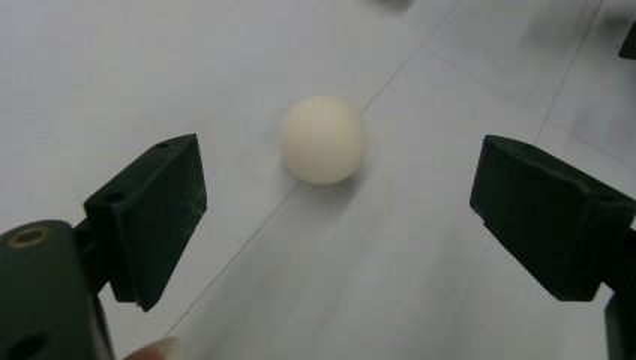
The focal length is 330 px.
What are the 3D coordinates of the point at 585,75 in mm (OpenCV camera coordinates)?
(190, -74, 229)

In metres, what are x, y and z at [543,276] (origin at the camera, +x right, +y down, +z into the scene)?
(0.052, 0.022, 0.074)

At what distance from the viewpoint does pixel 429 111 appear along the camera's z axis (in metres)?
0.19

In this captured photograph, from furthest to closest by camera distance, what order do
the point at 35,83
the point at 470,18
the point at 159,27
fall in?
1. the point at 470,18
2. the point at 159,27
3. the point at 35,83

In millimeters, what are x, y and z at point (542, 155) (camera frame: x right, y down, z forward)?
(56, -6, 81)

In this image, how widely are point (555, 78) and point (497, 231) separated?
0.644 ft

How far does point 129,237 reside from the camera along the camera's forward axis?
6.6 centimetres

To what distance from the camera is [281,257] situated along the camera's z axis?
0.466 ft

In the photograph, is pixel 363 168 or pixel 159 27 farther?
pixel 159 27

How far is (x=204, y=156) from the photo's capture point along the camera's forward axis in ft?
0.53

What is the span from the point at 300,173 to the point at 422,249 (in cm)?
6.7

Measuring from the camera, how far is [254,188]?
0.511 feet

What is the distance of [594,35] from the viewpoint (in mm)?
254

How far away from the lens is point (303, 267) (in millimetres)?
141

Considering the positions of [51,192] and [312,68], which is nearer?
[51,192]

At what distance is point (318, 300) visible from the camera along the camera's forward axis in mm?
136

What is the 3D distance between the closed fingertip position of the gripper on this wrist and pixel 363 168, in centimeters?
6.4

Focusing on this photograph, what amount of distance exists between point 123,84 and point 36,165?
0.06m

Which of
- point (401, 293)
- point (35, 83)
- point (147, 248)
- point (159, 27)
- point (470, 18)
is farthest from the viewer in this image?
point (470, 18)

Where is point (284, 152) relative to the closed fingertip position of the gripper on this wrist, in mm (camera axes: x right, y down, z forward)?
(-19, -8, 34)

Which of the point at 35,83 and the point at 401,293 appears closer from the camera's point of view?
the point at 401,293

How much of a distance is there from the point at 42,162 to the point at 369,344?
166 mm

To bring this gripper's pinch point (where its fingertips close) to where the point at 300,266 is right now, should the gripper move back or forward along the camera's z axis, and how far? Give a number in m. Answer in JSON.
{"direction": "forward", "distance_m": 0.034}

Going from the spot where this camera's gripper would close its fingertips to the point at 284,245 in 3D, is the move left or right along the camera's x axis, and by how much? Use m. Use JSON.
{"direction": "left", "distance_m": 0.020}

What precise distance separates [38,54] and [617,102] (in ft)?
1.18

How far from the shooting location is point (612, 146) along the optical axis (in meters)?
0.20

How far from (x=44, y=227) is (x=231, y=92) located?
13.0 centimetres
